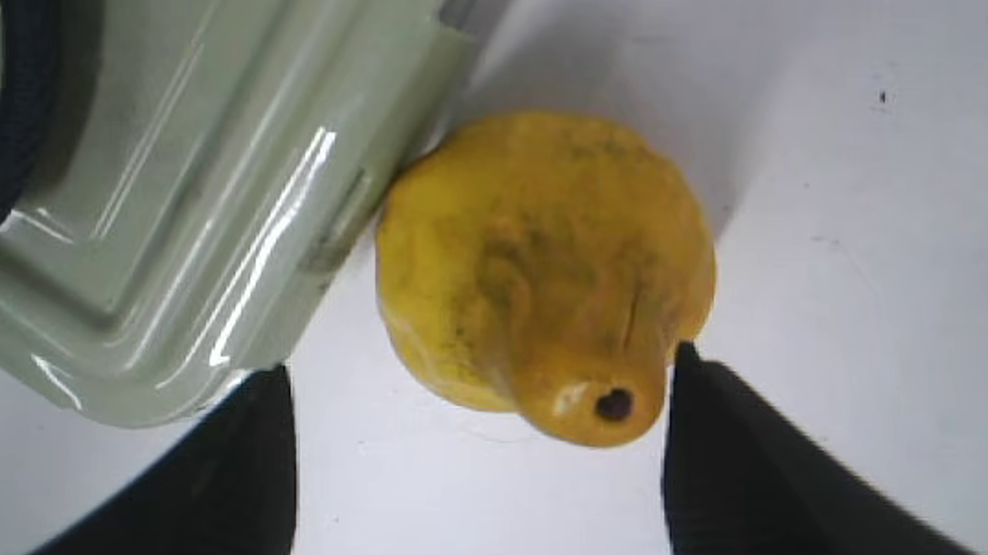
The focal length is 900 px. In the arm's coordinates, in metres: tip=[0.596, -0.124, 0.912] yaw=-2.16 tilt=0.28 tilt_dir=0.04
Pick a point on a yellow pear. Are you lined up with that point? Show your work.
Yellow pear: pixel (545, 247)
Going straight down, the gripper lands at: (509, 342)
Gap right in the image ≈ 0.005 m
Gap up in the image ≈ 0.013 m
Image right, in the arm's axes = (cos(yaw), sin(yaw)) = (cos(-2.16), sin(-2.16)) = (-0.556, -0.831)
Image up, in the arm's axes = (-sin(yaw), cos(yaw)) = (0.831, -0.556)
Move = gap right × image right + gap up × image up = 0.005 × (-0.556, -0.831) + 0.013 × (0.831, -0.556) = (0.008, -0.011) m
New position = tip + move = (0.596, -0.124) + (0.008, -0.011) = (0.604, -0.135) m
Distance to move = √(0.008² + (-0.011)²) = 0.014 m
Lined up (within 0.02 m)? 0.014 < 0.02, so yes
